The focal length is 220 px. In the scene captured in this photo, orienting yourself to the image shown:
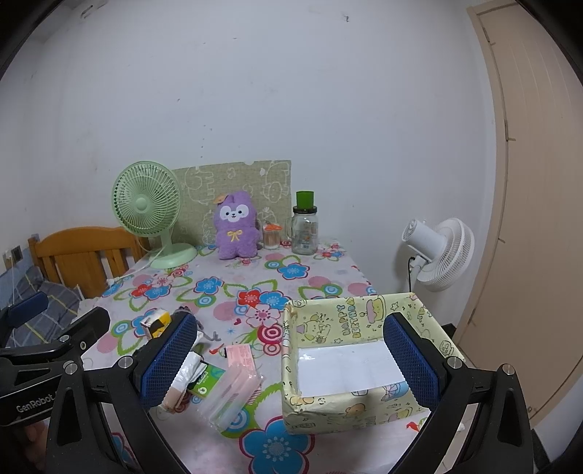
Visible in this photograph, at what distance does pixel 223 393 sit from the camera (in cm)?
23.5

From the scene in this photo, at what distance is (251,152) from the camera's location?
0.696 meters

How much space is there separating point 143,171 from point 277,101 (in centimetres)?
47.9

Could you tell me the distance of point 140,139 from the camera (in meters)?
0.618

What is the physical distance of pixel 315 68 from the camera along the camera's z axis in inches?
23.38

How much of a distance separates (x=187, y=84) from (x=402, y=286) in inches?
48.00

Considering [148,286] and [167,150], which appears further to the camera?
[167,150]

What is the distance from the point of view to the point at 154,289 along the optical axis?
19.67 inches

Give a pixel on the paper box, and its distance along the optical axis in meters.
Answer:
(328, 405), 0.156 meters

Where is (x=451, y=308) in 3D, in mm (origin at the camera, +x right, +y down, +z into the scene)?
(961, 347, 1050)

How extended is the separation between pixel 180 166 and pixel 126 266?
0.490 meters

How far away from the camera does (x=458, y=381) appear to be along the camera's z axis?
5.1 centimetres

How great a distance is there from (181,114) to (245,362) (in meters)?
0.774

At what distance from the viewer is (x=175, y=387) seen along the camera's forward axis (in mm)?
220

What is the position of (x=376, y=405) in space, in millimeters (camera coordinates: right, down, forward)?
(80, 144, 160)

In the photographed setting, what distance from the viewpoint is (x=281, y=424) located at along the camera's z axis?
0.699 feet

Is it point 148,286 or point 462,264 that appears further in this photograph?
point 462,264
